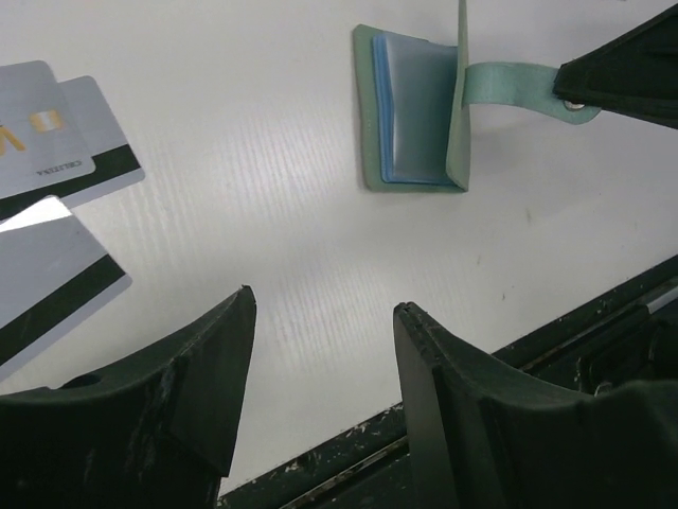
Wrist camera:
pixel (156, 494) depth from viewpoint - 8 cm
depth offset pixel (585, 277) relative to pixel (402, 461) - 8 cm
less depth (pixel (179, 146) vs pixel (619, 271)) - pixel (179, 146)
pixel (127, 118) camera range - 20 cm
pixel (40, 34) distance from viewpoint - 19 cm
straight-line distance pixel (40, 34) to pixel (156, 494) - 21 cm
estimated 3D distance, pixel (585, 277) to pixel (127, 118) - 36 cm
